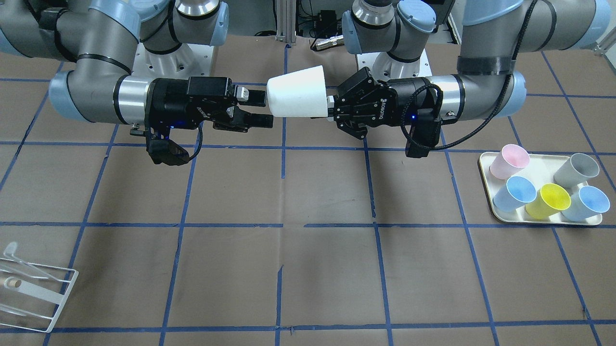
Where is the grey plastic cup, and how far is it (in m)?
(575, 171), 0.892 m
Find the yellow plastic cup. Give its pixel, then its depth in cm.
(552, 198), 87.3 cm
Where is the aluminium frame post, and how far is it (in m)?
(285, 9), 1.092 m
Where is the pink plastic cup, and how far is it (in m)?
(512, 158), 0.935 m
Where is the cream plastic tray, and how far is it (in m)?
(491, 183), 0.938 m
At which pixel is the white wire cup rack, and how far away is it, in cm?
(66, 287), 74.6 cm
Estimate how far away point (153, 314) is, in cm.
73.6
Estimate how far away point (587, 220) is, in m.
0.889
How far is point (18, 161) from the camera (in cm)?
90.6
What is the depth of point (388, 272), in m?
0.804
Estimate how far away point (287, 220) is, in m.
0.861
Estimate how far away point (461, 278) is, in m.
0.806
